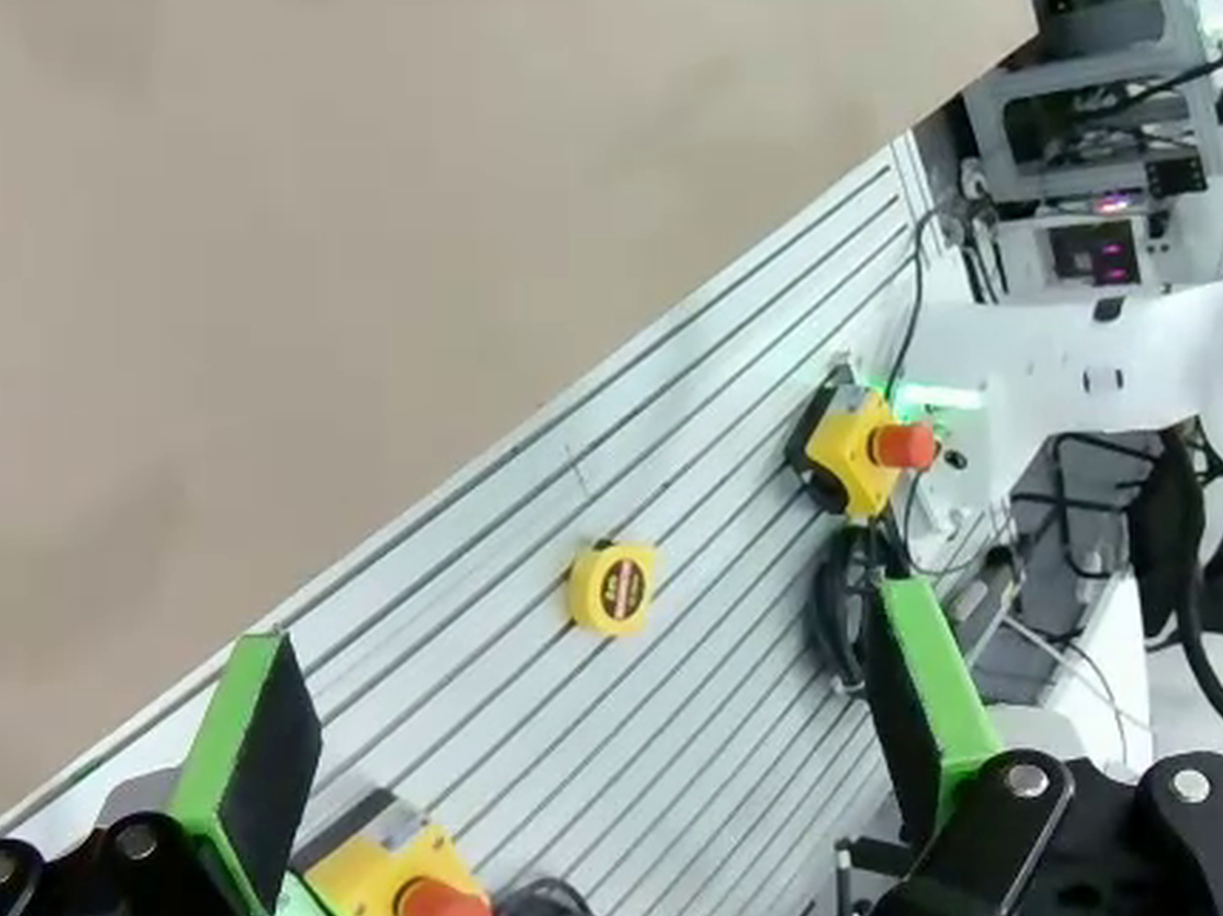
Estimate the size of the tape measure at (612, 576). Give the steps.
Actual size ~ 5.9 cm
Edges: (608, 635), (615, 544)
Size in the image = sqrt((615 - 608)**2 + (635 - 544)**2) = 91 px
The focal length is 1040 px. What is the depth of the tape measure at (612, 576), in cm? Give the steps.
Distance from the camera = focal length * actual size / size in the image = 1040 * 5.9 / 91 = 67.4 cm
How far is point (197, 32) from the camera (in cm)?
34.9
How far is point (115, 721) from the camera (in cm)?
31.8
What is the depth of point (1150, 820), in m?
0.09
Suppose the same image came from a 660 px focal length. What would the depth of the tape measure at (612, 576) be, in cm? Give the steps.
Distance from the camera = focal length * actual size / size in the image = 660 * 5.9 / 91 = 42.8 cm
